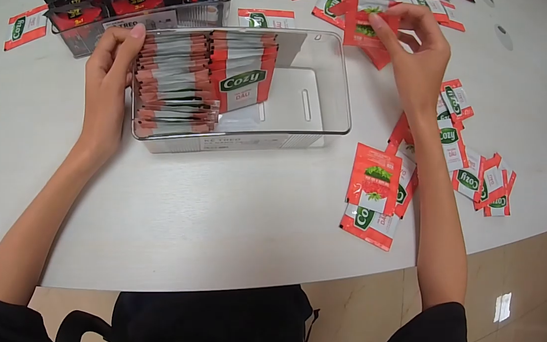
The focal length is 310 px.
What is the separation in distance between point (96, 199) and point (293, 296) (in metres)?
0.449

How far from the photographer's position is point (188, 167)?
12.63 inches

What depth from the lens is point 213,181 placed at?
0.326m

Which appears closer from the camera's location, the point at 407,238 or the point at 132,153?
the point at 132,153

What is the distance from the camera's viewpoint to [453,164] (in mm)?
391

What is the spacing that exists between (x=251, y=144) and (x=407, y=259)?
9.79 inches

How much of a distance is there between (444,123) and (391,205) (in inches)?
6.38

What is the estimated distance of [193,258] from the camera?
0.304m

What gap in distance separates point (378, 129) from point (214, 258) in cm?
25.9

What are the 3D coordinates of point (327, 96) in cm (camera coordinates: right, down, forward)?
(6.8, -9.2, 36.7)

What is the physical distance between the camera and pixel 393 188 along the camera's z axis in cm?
35.8

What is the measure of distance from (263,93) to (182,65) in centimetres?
10.7

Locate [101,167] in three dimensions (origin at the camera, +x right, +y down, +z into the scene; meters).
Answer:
(-0.182, -0.006, 0.287)

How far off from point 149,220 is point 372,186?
259 mm

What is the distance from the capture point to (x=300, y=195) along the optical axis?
1.127ft

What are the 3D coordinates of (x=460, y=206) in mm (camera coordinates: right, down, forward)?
(289, 48, 401)

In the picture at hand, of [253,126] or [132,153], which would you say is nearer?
[132,153]

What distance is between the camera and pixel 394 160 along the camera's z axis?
14.45 inches

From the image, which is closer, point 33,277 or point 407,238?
point 33,277

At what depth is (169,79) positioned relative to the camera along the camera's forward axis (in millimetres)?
257

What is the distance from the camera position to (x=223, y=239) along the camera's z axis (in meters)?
0.316
